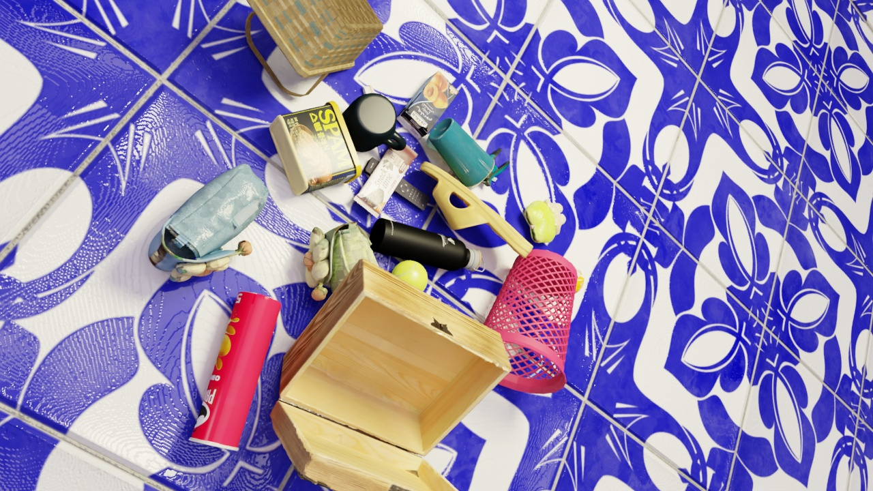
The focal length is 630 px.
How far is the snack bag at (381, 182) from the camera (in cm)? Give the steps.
Opposite edges: (408, 147), (365, 209)
Actual size across the view ~ 13.6 cm
Size in the image = sqrt((408 - 365)**2 + (209 - 147)**2) = 75 px
Distance from the camera = focal length * actual size / size in the image = 630 * 13.6 / 75 = 114.2 cm
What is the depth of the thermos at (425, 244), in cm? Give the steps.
Opposite edges: (370, 232), (480, 263)
Actual size across the view ~ 20.9 cm
Size in the image = sqrt((480 - 370)**2 + (263 - 232)**2) = 114 px
Distance from the camera = focal length * actual size / size in the image = 630 * 20.9 / 114 = 115.5 cm
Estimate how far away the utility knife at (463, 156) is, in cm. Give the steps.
Opposite edges: (427, 137), (495, 177)
Actual size across the view ~ 15.8 cm
Size in the image = sqrt((495 - 427)**2 + (177 - 137)**2) = 79 px
Distance from the camera = focal length * actual size / size in the image = 630 * 15.8 / 79 = 126.0 cm
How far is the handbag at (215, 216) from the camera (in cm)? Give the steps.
Opposite edges: (159, 269), (261, 179)
Actual size across the view ~ 20.0 cm
Size in the image = sqrt((261 - 159)**2 + (269 - 179)**2) = 136 px
Distance from the camera = focal length * actual size / size in the image = 630 * 20.0 / 136 = 92.6 cm
